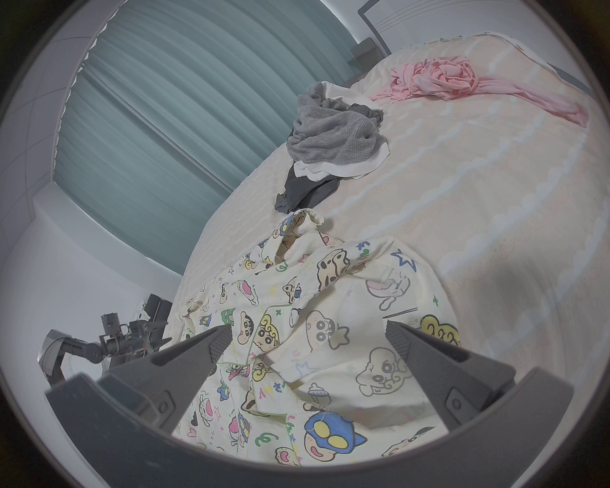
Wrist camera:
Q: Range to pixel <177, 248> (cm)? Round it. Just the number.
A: 178
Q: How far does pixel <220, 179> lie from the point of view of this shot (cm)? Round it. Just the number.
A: 136
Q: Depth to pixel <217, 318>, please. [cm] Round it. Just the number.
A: 31
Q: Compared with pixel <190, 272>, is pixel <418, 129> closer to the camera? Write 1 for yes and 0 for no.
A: 1
